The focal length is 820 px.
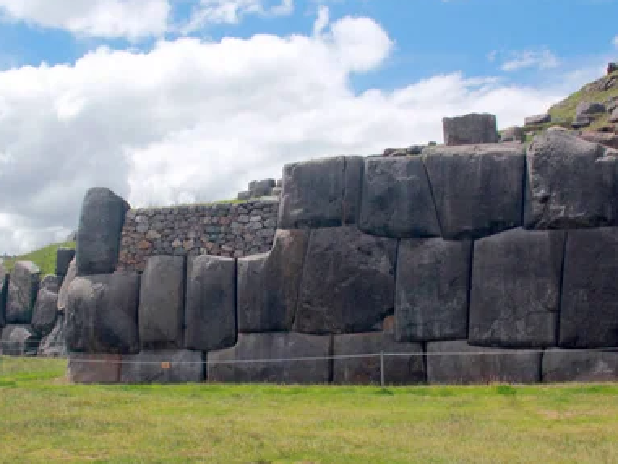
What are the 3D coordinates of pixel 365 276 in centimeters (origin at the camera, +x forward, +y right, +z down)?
(1737, 120, 95)

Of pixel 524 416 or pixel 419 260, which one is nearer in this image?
pixel 524 416

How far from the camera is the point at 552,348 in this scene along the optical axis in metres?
16.0

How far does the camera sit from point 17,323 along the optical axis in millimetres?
35101

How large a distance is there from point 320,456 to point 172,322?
9983mm

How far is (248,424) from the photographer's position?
12.4 m

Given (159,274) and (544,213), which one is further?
(159,274)

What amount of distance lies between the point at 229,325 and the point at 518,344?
21.0ft

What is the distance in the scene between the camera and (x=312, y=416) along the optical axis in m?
13.1

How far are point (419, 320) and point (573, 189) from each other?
3.98m

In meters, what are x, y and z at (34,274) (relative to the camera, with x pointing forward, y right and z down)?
(35.45, -12.03, 1.89)

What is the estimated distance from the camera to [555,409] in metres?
12.7

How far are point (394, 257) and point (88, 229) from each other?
311 inches

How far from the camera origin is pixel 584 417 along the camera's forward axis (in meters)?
11.8

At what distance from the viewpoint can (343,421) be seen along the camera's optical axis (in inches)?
488

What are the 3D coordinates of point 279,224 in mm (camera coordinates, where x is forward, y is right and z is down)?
(18513, -665, -163)

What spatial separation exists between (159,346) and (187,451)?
29.8ft

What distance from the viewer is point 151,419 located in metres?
13.1

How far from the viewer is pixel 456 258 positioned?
1683 centimetres

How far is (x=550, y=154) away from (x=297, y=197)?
5.40m

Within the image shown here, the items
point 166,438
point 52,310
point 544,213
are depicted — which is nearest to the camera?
point 166,438

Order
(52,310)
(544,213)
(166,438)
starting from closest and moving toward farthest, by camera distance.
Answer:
(166,438)
(544,213)
(52,310)

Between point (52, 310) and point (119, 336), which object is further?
point (52, 310)
